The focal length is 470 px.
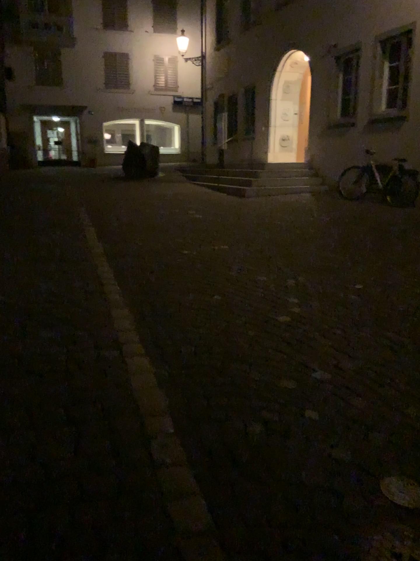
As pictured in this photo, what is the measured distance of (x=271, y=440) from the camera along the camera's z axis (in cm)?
213

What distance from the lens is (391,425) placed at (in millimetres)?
2242

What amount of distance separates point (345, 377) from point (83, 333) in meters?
1.73

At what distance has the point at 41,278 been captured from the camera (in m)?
4.31

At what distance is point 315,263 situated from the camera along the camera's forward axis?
16.3 ft

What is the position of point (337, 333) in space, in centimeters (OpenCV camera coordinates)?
(90, 41, 329)

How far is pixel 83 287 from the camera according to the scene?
4133 millimetres

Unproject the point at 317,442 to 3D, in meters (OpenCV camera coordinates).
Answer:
(0.49, 0.76, 2.12)

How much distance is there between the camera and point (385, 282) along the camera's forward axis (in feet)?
14.4

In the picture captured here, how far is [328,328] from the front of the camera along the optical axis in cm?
336

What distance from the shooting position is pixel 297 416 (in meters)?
2.32

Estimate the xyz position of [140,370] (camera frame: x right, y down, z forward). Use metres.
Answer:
(-0.40, 0.56, 2.71)

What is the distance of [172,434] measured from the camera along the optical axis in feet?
7.11

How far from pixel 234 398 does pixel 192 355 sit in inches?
22.2

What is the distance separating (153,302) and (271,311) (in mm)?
973
